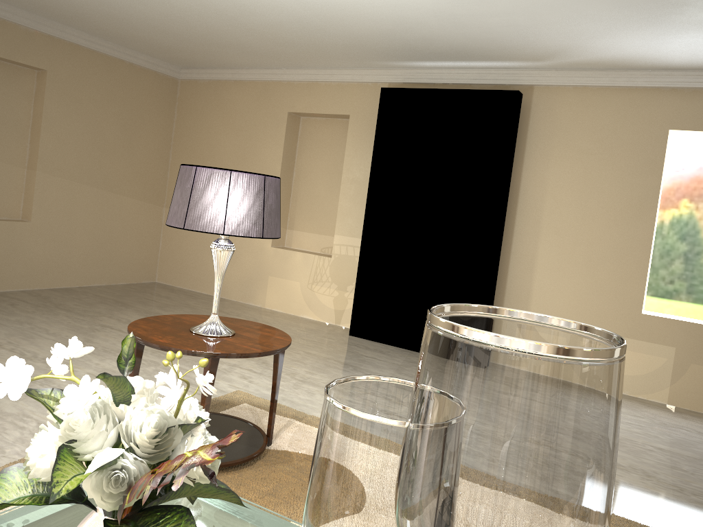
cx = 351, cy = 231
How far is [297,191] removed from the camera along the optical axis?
6.14 m

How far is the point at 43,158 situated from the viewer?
17.7ft

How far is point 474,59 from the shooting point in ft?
15.5

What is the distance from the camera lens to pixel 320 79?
18.8 feet

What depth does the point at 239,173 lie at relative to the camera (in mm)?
2349

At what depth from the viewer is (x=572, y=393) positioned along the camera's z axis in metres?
0.62

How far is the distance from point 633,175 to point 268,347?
326 centimetres

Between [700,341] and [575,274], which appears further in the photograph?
[575,274]

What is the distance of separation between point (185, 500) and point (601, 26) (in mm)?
4834

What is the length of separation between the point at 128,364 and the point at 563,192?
413cm

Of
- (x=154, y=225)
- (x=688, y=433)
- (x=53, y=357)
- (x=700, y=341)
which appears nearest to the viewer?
(x=53, y=357)

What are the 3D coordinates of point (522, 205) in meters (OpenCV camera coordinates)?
(1.36, -0.20, 4.84)

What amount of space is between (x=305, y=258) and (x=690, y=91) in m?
3.44

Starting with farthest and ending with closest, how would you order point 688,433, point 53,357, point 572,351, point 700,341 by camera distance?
point 700,341 > point 688,433 > point 53,357 > point 572,351

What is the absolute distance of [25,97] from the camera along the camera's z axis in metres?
5.31

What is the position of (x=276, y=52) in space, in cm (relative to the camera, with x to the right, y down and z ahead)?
(-66, -157, 534)

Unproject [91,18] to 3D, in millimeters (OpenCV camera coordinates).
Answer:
(-2142, -1749, 5011)

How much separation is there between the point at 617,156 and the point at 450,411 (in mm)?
4345

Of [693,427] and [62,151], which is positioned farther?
[62,151]

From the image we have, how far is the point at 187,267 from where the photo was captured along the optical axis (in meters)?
6.51

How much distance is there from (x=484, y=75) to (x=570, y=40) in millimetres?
1070

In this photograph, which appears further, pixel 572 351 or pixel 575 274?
pixel 575 274

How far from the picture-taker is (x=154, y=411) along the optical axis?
1.09 meters
